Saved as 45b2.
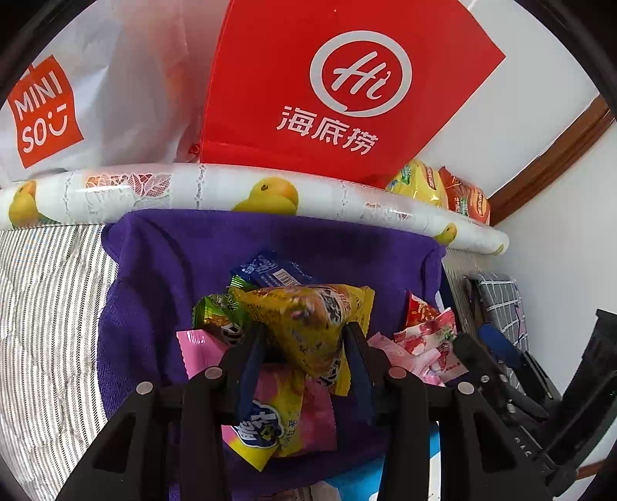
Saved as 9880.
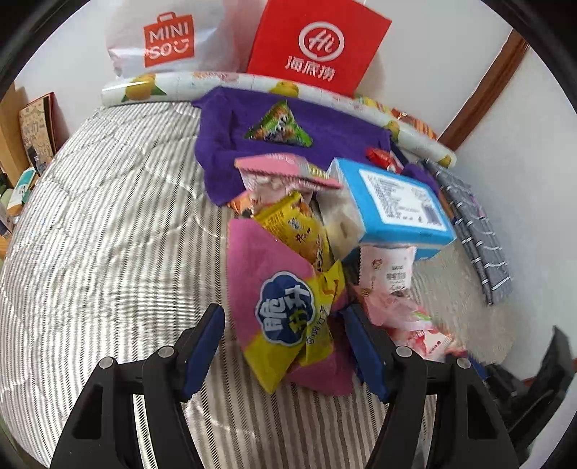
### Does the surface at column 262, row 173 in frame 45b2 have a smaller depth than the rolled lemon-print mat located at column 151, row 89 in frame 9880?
yes

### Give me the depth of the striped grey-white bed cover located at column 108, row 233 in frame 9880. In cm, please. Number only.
15.0

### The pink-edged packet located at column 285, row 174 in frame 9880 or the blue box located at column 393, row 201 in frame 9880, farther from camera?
blue box

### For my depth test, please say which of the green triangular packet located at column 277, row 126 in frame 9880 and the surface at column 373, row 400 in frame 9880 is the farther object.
green triangular packet located at column 277, row 126 in frame 9880

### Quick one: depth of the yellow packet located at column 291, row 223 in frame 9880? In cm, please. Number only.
14.7

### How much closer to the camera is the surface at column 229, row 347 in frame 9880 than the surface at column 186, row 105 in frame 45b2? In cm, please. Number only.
2.4

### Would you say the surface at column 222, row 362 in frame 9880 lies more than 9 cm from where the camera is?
yes

